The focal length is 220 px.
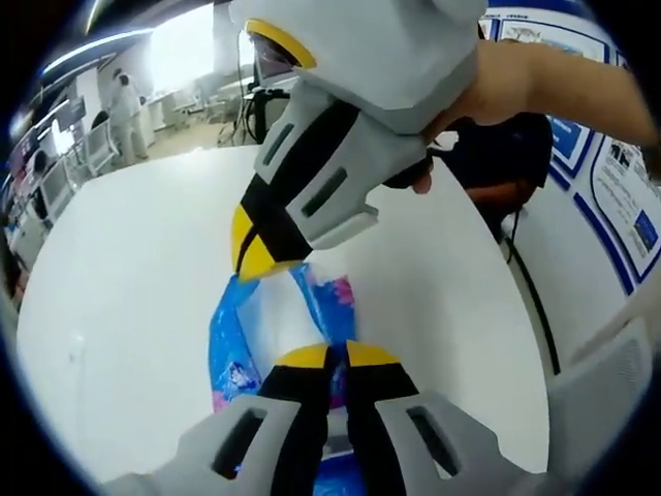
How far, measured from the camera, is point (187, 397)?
0.382ft

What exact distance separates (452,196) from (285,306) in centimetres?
31.2

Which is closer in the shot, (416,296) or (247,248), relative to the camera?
(247,248)

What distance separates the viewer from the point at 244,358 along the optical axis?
112mm

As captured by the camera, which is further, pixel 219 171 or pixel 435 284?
pixel 219 171

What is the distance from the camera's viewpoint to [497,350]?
16.2 centimetres

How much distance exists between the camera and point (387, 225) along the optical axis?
266 millimetres

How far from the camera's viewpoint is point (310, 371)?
0.249 feet

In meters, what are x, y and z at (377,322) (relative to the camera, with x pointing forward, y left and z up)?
(0.183, -0.034, -0.068)

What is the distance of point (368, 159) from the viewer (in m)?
0.077

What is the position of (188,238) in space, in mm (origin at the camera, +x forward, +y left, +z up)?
(227, 188, 10)

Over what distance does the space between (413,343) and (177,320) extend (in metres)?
0.223

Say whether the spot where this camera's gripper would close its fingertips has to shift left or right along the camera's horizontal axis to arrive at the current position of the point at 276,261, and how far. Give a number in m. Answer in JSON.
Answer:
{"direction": "left", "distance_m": 0.028}

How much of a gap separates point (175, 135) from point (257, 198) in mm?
3973

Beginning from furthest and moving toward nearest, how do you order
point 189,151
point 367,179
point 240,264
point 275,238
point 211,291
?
point 189,151
point 211,291
point 240,264
point 275,238
point 367,179

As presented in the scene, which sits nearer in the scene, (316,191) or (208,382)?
(316,191)

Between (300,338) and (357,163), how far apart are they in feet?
0.478

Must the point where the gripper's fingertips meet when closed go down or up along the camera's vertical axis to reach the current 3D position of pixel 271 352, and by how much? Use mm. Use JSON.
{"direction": "down", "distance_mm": 37}

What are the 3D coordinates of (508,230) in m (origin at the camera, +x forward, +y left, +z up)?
(0.624, -0.626, 0.056)

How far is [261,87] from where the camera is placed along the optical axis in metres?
0.372

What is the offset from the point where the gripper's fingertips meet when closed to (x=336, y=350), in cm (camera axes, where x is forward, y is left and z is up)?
(-2.0, -0.1, -0.4)

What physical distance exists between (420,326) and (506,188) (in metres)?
0.746

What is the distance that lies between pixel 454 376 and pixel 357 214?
17.3 cm

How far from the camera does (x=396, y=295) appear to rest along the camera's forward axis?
20.3 centimetres

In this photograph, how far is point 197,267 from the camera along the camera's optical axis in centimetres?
20.2

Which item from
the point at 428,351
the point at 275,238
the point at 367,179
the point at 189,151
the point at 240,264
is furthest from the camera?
the point at 189,151

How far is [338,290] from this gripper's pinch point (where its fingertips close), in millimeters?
49
